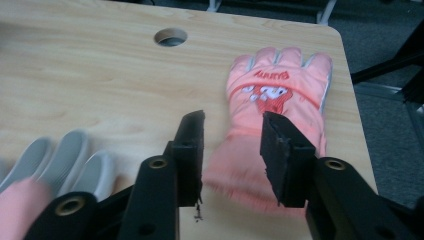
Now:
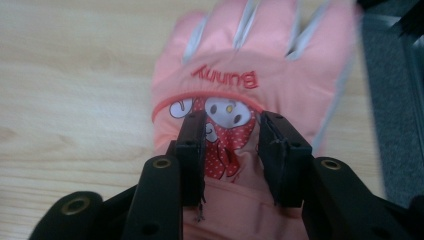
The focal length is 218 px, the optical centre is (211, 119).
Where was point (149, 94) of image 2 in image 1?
[223, 114]
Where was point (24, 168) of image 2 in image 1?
[149, 149]
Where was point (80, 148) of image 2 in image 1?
hidden
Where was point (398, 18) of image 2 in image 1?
[399, 88]
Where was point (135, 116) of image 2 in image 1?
[215, 125]
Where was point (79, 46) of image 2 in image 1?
[178, 84]
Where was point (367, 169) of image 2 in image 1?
[366, 166]
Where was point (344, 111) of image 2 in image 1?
[348, 131]
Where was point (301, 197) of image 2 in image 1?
on the gripper
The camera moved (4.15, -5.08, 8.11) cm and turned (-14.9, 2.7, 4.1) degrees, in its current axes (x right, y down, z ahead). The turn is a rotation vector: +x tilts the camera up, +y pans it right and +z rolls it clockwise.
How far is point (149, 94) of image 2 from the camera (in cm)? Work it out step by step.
Match in image 1: (223, 114)
Lens distortion: small
With the camera's turn undone = (223, 114) rotated by (14.9, -2.7, -4.1) degrees = (210, 55)
Disparity in x = 210 - 149 = 61 px
Pixels from centre = 210 - 211 = -1 px
Depth = (focal length * move right - pixels from centre * move ahead) / disparity = (218 * 4.15 - (-1) * 8.11) / 61 = (904.7 - (-8.11)) / 61 = 912.81 / 61 = 15.0 cm
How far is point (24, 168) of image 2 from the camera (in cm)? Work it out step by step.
Match in image 1: (149, 149)
Lens distortion: small
With the camera's turn undone = (149, 149) rotated by (14.9, -2.7, -4.1) degrees = (138, 97)
Disparity in x = 138 - 24 = 114 px
Pixels from centre = 138 - 211 = -73 px
Depth = (focal length * move right - pixels from centre * move ahead) / disparity = (218 * 4.15 - (-73) * 8.11) / 114 = (904.7 - (-592.03)) / 114 = 1496.73 / 114 = 13.1 cm
